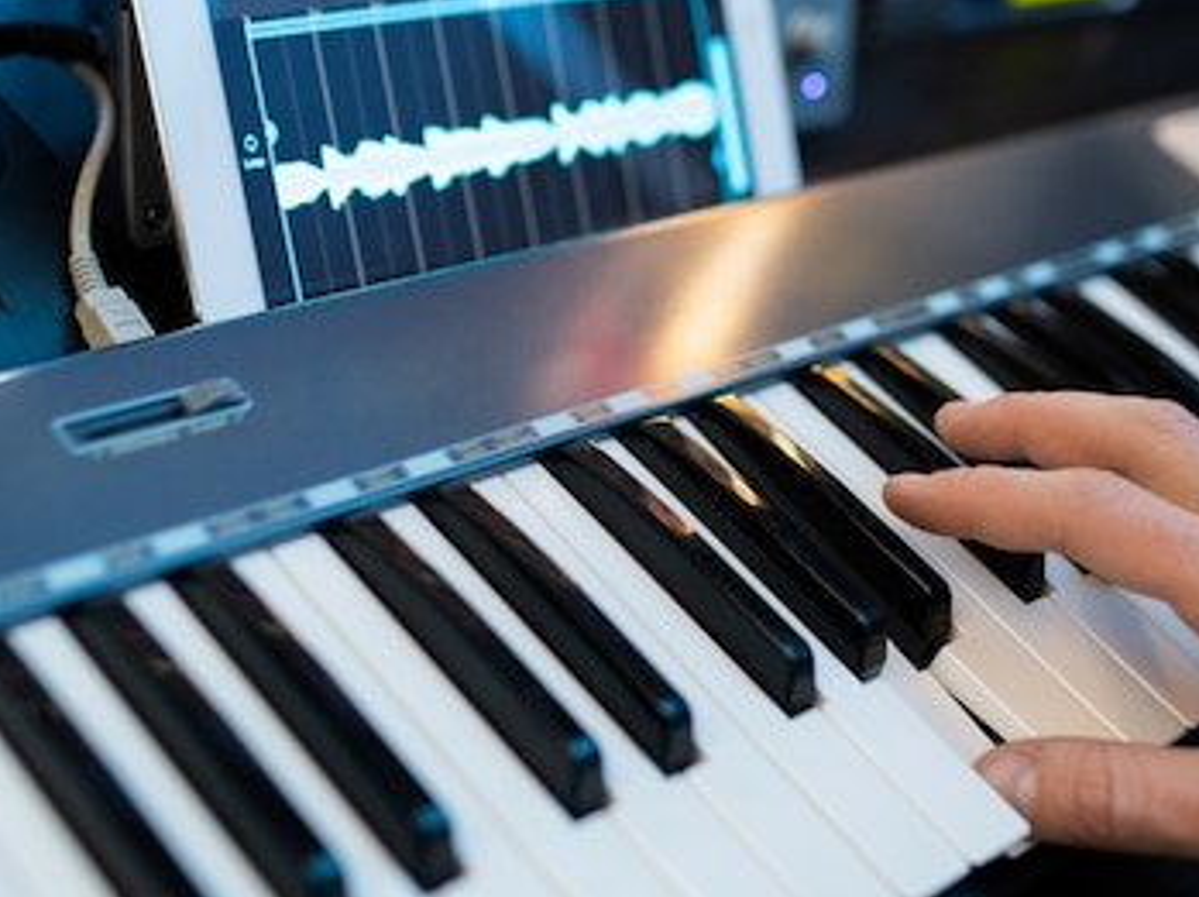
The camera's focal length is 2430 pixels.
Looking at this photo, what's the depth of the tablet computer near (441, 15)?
60.4 centimeters
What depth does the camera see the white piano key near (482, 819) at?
48.1 centimeters
